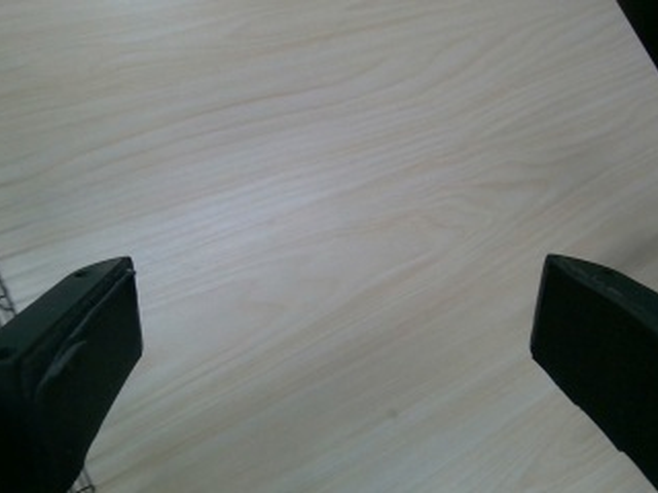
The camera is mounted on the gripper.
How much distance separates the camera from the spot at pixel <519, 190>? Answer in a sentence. The depth is 35.1 centimetres.
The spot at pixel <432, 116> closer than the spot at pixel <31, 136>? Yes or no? No
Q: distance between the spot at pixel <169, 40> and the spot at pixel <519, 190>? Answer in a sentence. It comes to 27.4 centimetres.
